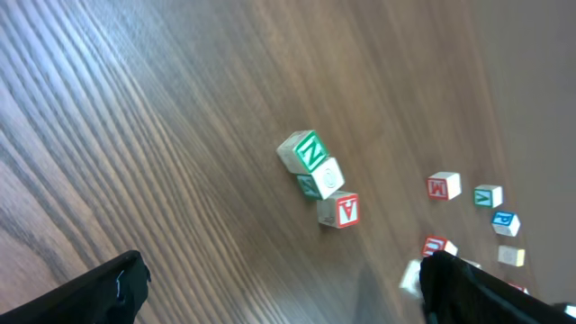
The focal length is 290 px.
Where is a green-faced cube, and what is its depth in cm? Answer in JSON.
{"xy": [320, 183], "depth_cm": 26.7}
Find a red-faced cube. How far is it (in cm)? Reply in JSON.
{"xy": [436, 243], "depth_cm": 39.8}
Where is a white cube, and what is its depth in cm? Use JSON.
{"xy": [510, 255], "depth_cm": 52.4}
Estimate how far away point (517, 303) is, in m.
0.062
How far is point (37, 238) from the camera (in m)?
0.185
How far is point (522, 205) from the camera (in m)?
0.571
